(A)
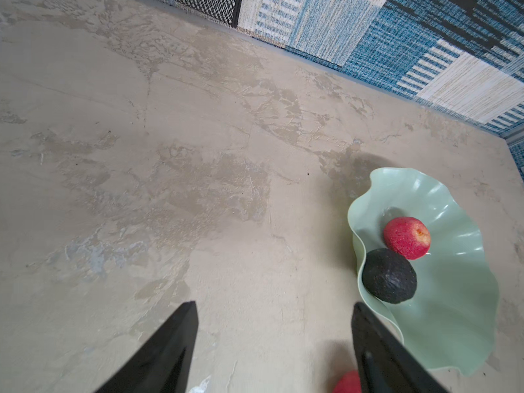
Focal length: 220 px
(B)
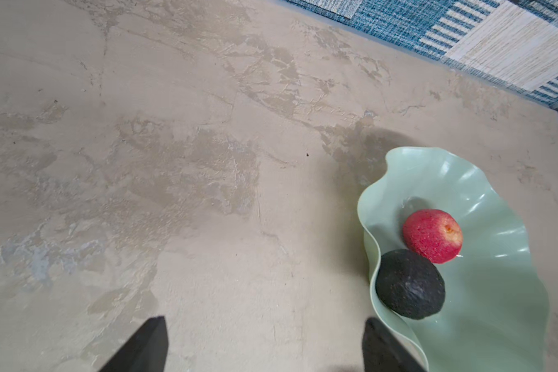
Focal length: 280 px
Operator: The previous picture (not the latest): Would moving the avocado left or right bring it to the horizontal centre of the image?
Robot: left
